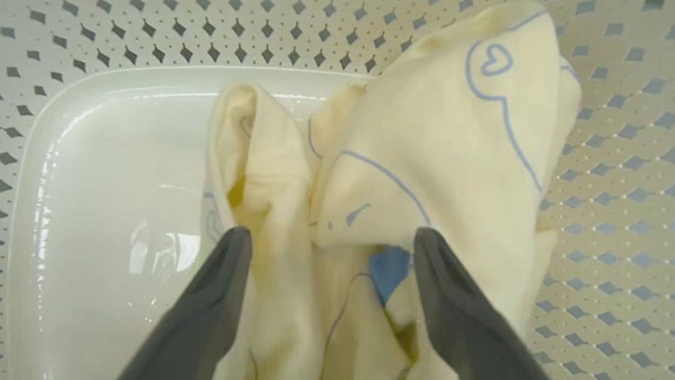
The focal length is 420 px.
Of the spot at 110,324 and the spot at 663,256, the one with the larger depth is the spot at 110,324.
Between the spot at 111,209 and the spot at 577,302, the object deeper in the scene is the spot at 111,209.
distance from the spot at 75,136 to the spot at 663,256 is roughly 22.8 centimetres
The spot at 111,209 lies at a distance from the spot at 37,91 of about 5.7 centimetres.
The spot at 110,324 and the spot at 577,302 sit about 19.3 centimetres from each other.
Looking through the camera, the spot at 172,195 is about 19.1 centimetres away.
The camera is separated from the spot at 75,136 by 18.3 centimetres.
